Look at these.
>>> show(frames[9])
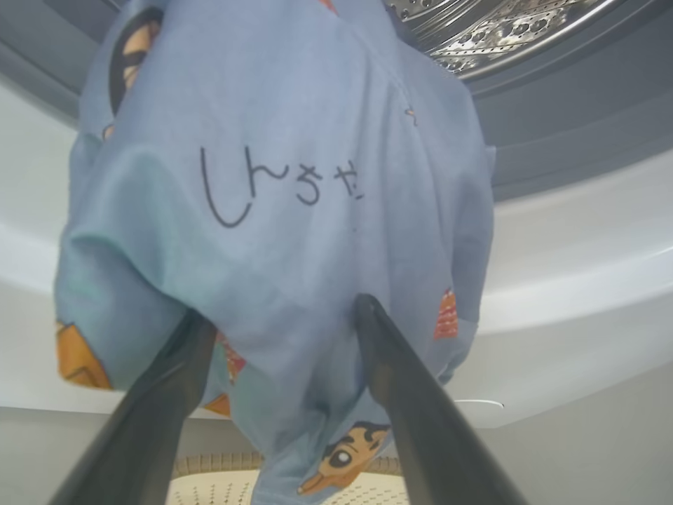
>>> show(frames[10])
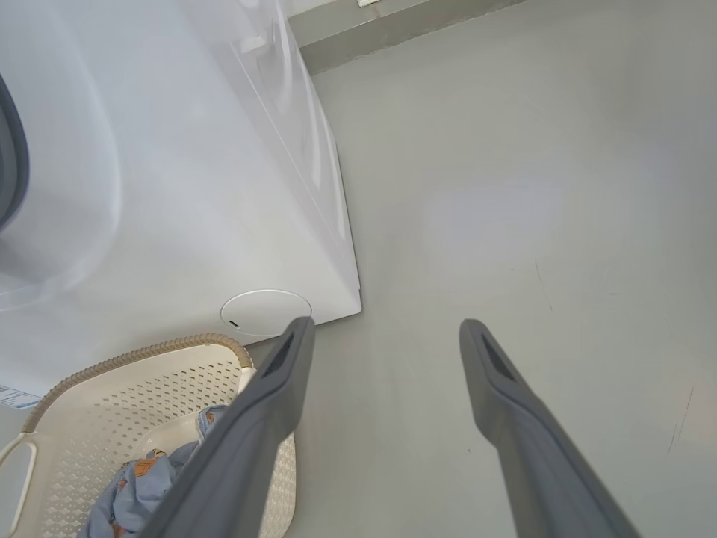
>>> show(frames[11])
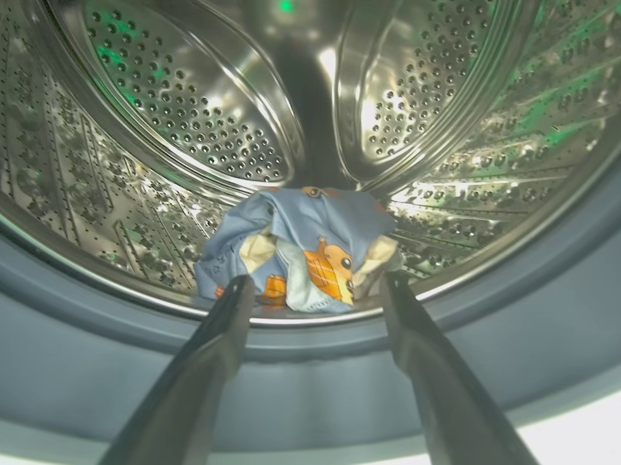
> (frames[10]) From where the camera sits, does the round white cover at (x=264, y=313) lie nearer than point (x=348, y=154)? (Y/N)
Y
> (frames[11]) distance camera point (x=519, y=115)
0.307 m
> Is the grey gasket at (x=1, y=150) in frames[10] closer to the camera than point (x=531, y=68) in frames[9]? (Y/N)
N
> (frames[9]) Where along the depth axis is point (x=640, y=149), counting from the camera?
0.138 m
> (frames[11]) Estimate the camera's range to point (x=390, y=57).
0.365 m
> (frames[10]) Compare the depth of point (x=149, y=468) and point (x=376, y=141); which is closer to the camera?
point (x=149, y=468)
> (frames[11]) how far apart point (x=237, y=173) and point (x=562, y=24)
0.373 m
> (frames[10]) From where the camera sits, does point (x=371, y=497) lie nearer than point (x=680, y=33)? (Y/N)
Y
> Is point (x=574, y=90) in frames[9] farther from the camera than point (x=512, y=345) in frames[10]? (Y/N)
N
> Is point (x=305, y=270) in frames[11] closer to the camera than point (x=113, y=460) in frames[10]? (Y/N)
Y
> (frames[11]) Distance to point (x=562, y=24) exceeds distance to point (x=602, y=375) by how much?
0.148 m
